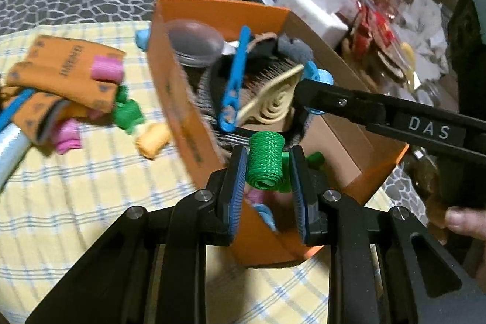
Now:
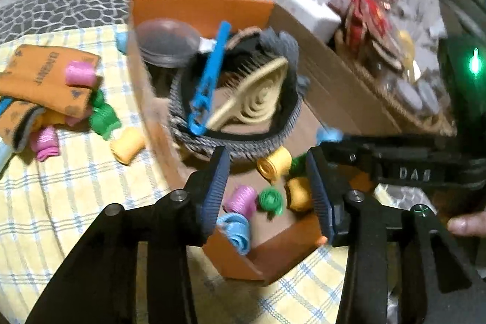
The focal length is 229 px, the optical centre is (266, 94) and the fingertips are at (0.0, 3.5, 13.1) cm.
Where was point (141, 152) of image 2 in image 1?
[165, 147]
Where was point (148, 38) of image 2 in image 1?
[174, 38]
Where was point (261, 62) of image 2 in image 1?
[282, 68]
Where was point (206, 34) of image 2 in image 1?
[227, 37]
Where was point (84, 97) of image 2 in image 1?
[111, 92]
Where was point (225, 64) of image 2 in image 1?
[247, 67]
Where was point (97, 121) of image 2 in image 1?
[122, 116]
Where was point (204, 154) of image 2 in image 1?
[231, 150]
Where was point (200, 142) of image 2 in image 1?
[229, 138]
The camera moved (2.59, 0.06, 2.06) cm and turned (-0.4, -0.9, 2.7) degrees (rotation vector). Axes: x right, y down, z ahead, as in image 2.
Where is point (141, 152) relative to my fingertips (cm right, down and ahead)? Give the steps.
Same point in image 1: (165, 147)
Lens distortion: too large to triangulate
Depth by eye ≈ 20.0 cm
Right of the camera ≈ -12.6 cm
Down from the camera ≈ 5.8 cm
From the fingertips = (right, down, depth) − fingertips = (-12.6, 5.8, 20.0) − (0.0, 3.5, 13.1) = (-12.6, 2.3, 6.9) cm
Between the fingers? no
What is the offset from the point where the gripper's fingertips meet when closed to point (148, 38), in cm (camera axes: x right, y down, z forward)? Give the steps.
Same point in image 1: (174, 38)
Lens distortion: too large to triangulate
Depth by eye ≈ 22.5 cm
Right of the camera ≈ -13.2 cm
Down from the camera ≈ -6.2 cm
From the fingertips = (right, down, depth) − fingertips = (-13.2, -6.2, 22.5) − (0.0, 3.5, 13.1) = (-13.2, -9.7, 9.4) cm
Between the fingers? no
